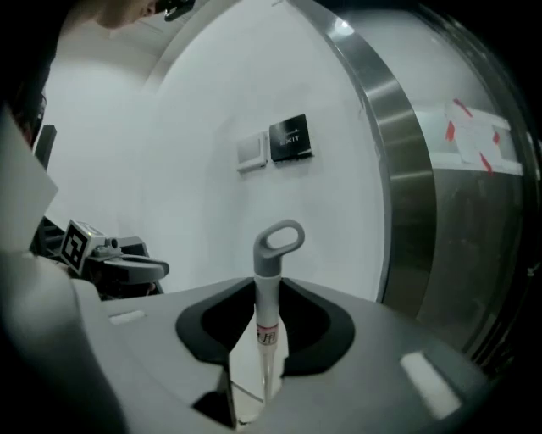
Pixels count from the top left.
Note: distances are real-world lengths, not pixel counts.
distance the spot at x=261, y=230 to the spot at x=329, y=275: 175 mm
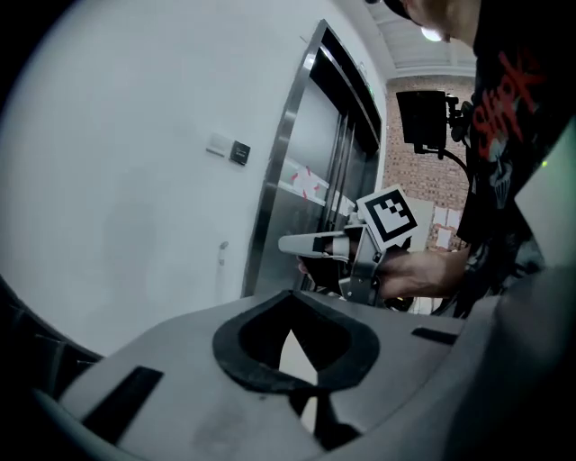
distance the spot at x=247, y=168 to the spot at x=193, y=243: 424 mm
